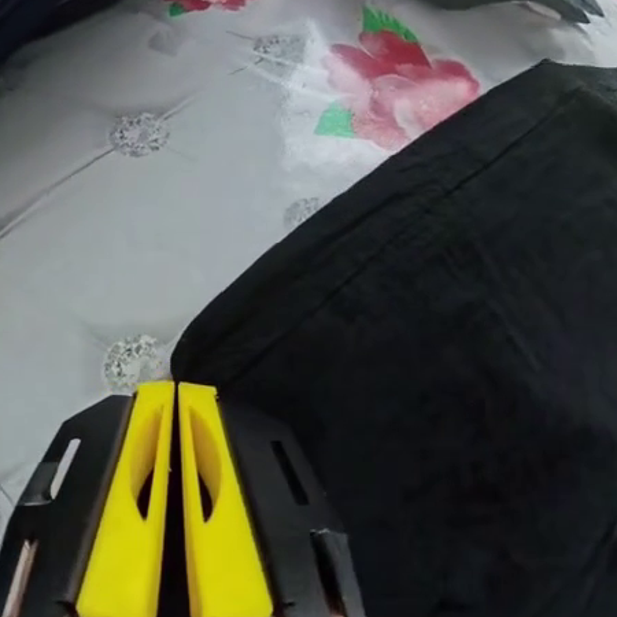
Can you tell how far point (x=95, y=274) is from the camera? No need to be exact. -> 18 centimetres
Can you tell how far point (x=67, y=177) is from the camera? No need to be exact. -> 19 centimetres
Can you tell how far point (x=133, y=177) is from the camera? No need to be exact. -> 20 centimetres
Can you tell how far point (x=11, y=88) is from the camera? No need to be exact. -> 19 centimetres
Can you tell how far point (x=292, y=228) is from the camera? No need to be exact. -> 21 centimetres
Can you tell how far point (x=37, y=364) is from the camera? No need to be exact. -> 16 centimetres
